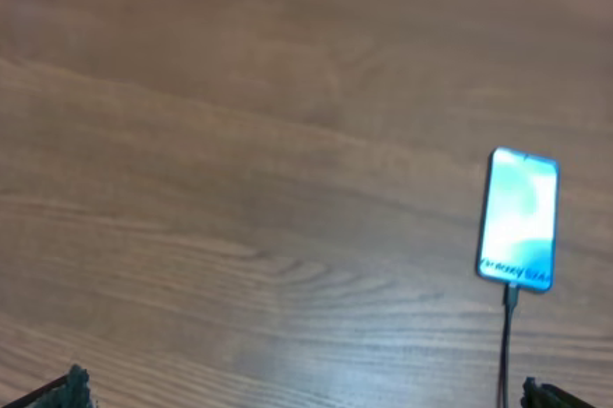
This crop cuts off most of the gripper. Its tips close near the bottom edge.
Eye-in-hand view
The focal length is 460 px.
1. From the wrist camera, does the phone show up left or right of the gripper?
right
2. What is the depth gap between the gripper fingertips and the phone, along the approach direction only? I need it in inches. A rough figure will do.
14
